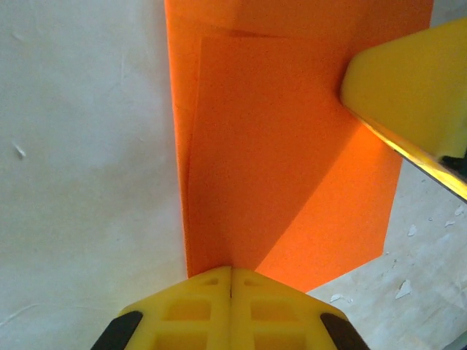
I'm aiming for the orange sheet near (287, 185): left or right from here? Right, judging by the image.
